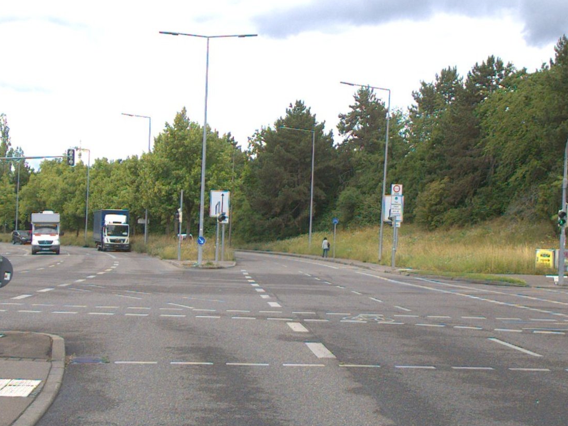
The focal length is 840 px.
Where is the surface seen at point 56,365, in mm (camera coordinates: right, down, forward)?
(-2595, 1660, 9417)

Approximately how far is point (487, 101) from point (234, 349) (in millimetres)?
55098

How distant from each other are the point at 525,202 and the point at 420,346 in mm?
55585

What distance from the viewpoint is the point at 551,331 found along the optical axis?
14.7m

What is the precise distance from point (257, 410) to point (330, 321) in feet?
26.9

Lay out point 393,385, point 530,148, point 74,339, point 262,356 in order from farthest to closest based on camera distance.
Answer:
point 530,148, point 74,339, point 262,356, point 393,385

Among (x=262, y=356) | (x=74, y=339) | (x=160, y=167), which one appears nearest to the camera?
(x=262, y=356)

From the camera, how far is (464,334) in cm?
1392

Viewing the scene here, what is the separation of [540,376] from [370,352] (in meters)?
2.44

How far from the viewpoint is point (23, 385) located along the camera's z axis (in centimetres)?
812

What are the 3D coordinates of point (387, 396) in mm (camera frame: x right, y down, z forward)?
(996, 1690, 8106)

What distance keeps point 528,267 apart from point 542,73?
32.7m

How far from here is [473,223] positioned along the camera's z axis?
70.4m

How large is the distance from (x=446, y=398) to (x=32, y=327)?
764cm

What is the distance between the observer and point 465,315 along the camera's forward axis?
17540mm

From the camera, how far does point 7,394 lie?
766 centimetres

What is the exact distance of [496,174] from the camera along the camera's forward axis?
69.0m

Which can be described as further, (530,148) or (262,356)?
(530,148)

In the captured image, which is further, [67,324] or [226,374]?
[67,324]

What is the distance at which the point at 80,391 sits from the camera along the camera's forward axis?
808 centimetres

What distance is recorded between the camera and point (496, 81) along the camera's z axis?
70.3 meters

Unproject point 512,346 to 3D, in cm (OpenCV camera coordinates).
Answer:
(333, 187, 1239)

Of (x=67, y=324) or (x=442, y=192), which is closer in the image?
(x=67, y=324)
